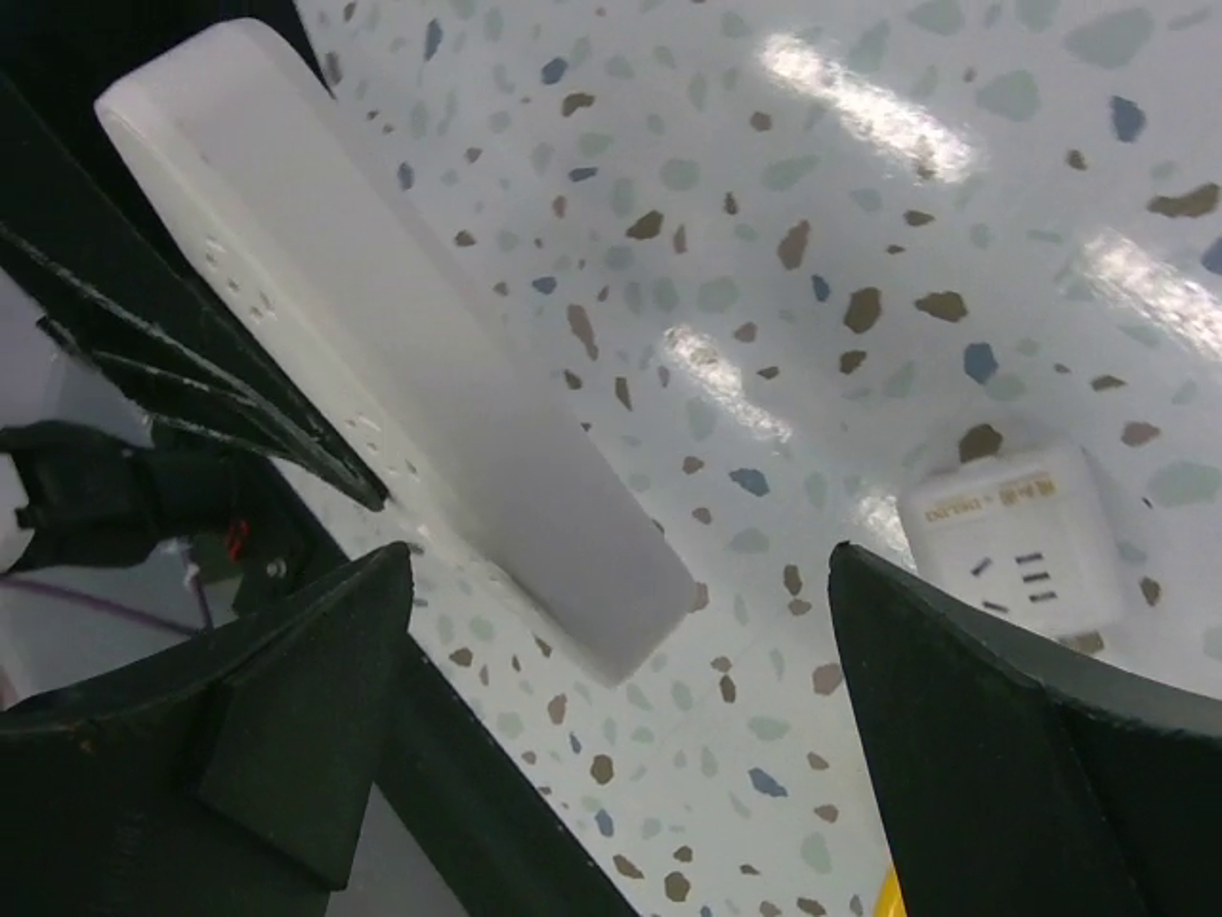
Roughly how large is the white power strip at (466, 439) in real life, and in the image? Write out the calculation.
Actual size ≈ 14.1 cm
Edge pixels: (163, 56), (640, 660)
Size in the image = √((640 − 163)² + (660 − 56)²) = 770 px
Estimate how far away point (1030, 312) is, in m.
0.274
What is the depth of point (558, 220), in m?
0.379
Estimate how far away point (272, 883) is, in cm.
9.1
